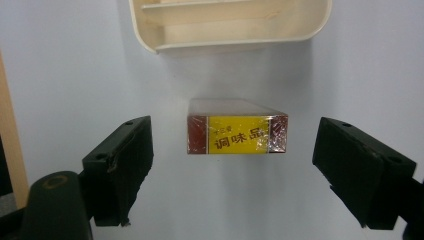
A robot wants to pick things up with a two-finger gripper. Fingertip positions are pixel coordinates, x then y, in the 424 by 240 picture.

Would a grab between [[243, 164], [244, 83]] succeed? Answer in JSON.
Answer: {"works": true}

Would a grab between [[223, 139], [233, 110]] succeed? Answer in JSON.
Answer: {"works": false, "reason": "too_narrow"}

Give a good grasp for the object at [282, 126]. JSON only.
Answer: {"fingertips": [[229, 155], [230, 93]]}

